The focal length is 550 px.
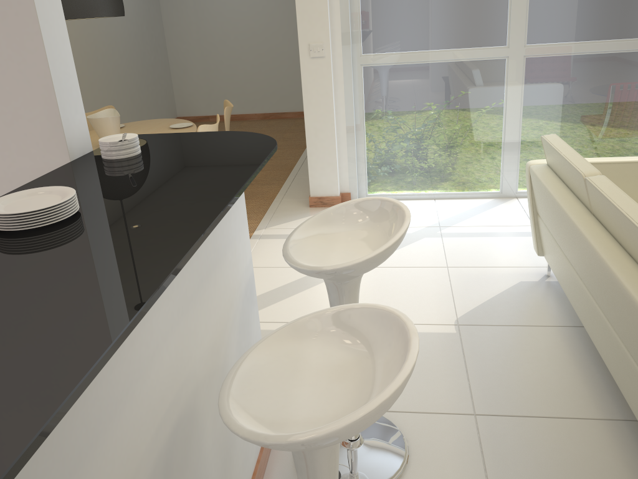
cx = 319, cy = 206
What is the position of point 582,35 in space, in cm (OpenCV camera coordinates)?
(205, -133, 429)

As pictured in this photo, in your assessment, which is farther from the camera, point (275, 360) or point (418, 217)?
point (418, 217)

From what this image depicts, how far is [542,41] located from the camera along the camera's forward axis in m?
4.34

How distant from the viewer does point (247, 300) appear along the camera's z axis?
1.98m

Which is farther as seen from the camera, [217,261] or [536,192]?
[536,192]

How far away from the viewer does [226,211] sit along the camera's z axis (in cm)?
142

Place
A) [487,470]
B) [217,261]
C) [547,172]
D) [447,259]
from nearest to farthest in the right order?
[217,261] → [487,470] → [547,172] → [447,259]

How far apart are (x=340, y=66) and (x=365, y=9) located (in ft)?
1.59

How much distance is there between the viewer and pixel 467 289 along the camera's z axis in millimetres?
3354

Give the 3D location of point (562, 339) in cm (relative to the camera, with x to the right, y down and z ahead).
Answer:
(124, 68, 281)

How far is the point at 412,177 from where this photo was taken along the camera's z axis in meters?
4.87

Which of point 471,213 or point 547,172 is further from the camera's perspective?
point 471,213

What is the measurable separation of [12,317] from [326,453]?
0.71 metres

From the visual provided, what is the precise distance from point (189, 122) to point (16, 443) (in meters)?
4.78

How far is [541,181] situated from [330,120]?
6.90 feet

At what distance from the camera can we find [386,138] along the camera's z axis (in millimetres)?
4776

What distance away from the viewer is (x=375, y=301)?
10.8ft

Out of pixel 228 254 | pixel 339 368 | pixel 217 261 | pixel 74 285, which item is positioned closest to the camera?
pixel 74 285

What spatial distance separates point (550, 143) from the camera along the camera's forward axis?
2900 mm

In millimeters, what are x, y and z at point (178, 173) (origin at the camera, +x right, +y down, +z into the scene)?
(-444, -105, 1742)

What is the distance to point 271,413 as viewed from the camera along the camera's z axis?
45.1 inches

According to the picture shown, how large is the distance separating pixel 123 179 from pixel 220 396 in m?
0.83

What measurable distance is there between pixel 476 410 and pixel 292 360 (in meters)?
1.39
